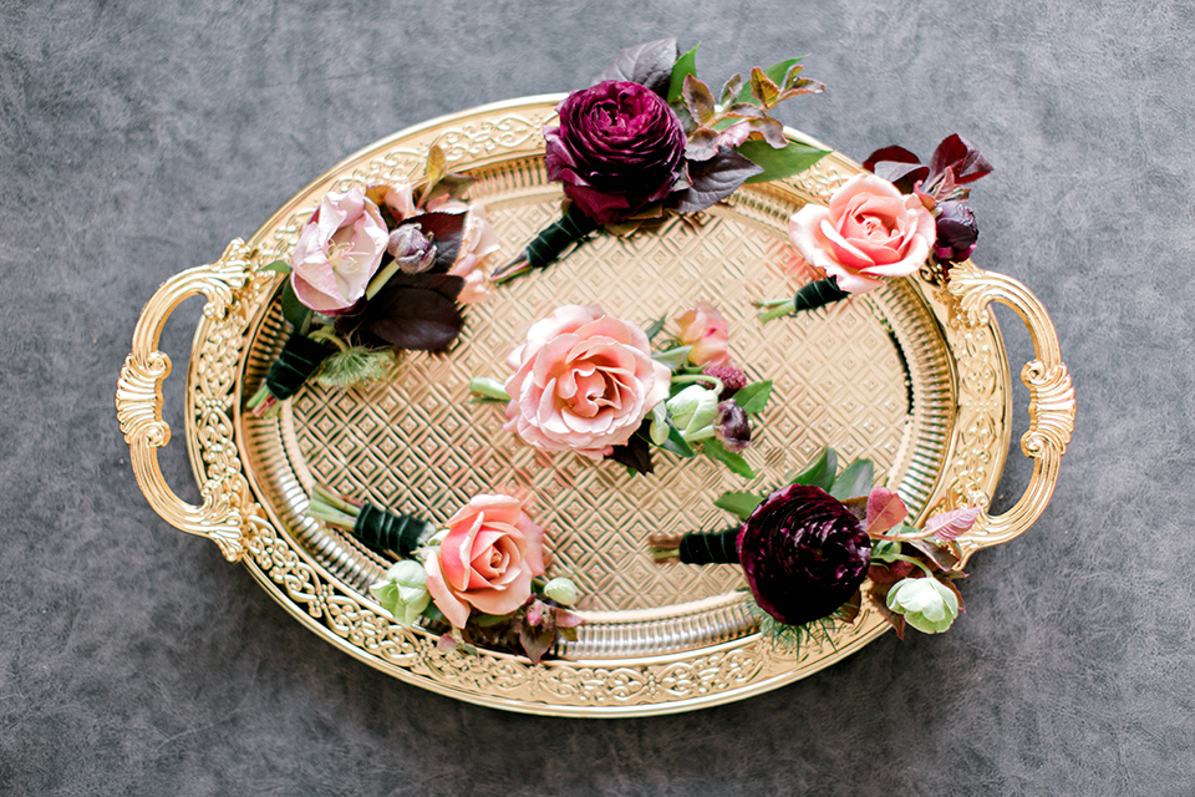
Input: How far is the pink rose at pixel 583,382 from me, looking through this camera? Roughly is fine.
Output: 29 cm
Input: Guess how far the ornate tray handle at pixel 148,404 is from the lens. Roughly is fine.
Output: 35 cm
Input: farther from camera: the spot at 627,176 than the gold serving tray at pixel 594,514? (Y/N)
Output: N
